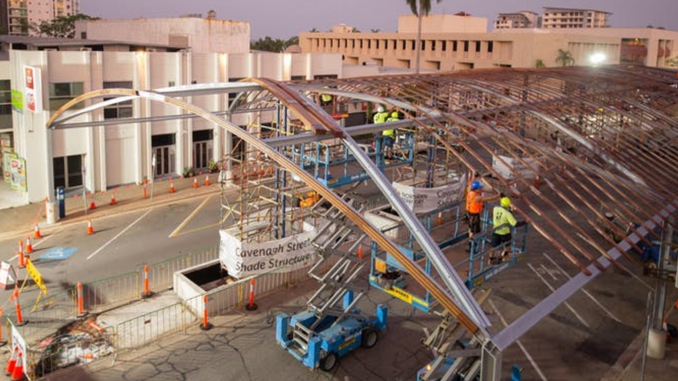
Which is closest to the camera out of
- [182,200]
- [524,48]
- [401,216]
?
[401,216]

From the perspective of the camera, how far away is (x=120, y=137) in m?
31.8

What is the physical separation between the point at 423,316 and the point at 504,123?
702 centimetres

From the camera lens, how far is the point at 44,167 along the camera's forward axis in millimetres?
29113

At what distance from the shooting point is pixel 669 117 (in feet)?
80.4

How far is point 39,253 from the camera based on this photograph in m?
22.6

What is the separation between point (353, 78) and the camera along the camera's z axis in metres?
28.1

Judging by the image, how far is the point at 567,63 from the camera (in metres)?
69.1

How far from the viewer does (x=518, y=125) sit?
2073 centimetres

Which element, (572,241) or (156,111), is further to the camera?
(156,111)

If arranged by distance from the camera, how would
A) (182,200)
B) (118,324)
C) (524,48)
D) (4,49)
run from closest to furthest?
(118,324), (182,200), (4,49), (524,48)

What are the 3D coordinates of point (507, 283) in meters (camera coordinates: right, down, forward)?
(5.66, 3.13, 20.76)

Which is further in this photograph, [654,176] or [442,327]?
[654,176]

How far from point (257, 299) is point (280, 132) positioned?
7.77m

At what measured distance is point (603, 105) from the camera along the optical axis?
77.3ft

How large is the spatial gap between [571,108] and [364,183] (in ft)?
45.5

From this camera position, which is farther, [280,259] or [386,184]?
[280,259]

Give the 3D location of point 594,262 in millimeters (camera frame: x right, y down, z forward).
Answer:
(5080, 1429, 12275)

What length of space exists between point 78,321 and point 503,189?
19156 mm

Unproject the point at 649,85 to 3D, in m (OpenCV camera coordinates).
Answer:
(15.68, -5.30, 31.19)

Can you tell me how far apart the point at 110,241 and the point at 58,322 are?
292 inches

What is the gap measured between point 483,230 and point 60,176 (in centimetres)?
2227

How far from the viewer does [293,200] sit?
18.0 meters
